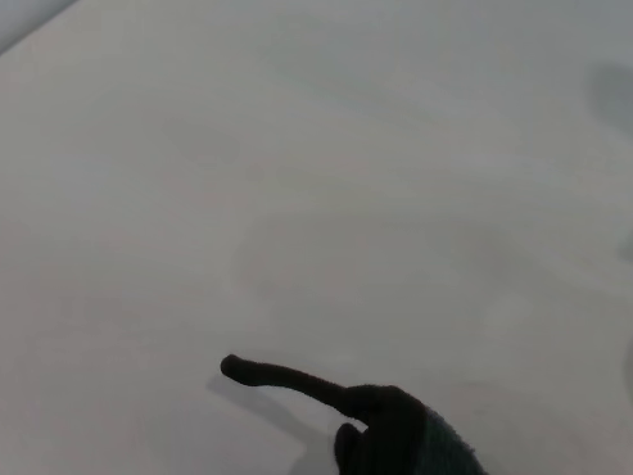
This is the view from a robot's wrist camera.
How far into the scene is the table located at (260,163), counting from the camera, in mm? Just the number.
323
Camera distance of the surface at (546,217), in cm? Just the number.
32.0
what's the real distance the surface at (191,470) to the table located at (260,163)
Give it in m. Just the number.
0.134
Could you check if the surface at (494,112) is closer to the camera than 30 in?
Yes.
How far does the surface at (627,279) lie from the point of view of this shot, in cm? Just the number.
30.3
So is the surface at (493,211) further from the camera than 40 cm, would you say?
No.
